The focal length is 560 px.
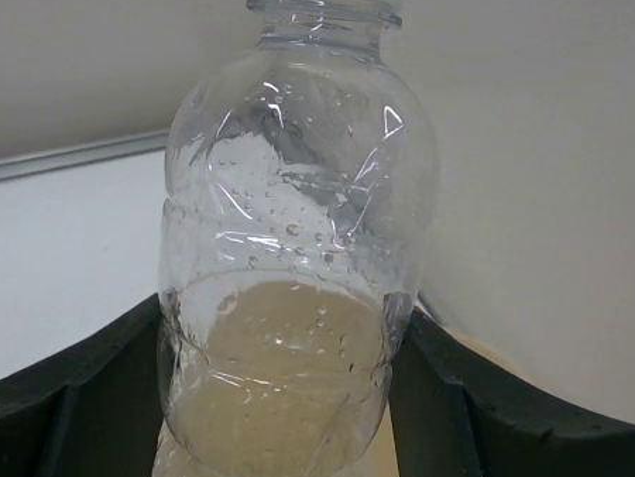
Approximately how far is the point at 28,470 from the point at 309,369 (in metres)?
0.06

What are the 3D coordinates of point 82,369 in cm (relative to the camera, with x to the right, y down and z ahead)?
(-3.9, 2.2, 9.1)

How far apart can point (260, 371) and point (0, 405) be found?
0.179ft

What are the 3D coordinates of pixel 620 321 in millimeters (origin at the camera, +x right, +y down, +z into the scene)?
(245, 67, 454)

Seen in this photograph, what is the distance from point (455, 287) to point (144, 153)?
18.55 inches

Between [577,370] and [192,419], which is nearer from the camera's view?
[192,419]

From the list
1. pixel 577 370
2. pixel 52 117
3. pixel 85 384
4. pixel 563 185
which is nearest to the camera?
pixel 85 384

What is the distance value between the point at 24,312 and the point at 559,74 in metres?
0.57

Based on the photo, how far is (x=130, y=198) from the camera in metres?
0.73

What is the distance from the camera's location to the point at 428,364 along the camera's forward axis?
0.312ft

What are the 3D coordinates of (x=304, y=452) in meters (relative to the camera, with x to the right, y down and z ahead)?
(-0.003, 0.047, 0.121)

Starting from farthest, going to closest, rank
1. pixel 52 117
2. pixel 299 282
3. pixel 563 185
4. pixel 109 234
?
pixel 52 117
pixel 109 234
pixel 563 185
pixel 299 282

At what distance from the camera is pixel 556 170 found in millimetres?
472

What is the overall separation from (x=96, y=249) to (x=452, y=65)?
0.46 m

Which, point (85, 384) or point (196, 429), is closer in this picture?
point (85, 384)

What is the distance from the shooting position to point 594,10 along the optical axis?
1.323 feet

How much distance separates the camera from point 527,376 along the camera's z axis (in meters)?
0.57

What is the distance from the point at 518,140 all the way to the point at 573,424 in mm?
473

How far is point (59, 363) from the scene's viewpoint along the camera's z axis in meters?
0.09

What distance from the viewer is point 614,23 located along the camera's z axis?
0.39 m

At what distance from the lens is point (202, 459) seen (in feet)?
0.40

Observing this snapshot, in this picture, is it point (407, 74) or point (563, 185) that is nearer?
point (563, 185)

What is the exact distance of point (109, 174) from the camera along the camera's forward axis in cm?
75.0
